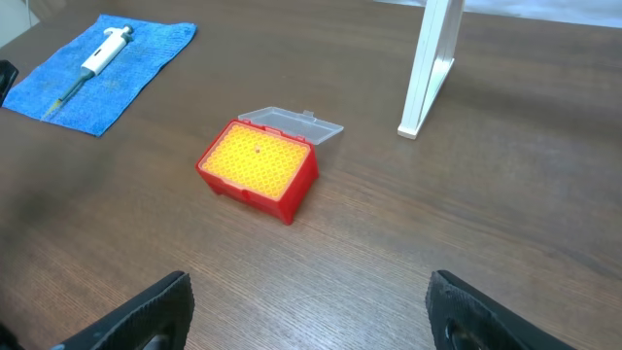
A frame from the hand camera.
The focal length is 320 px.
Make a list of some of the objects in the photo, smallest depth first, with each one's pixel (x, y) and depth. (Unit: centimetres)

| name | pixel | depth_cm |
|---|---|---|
| white metal stand | [433, 59] | 35.0 |
| red pipette tip box | [270, 170] | 36.2 |
| blue cloth | [103, 98] | 57.9 |
| white pipette | [118, 39] | 65.4 |

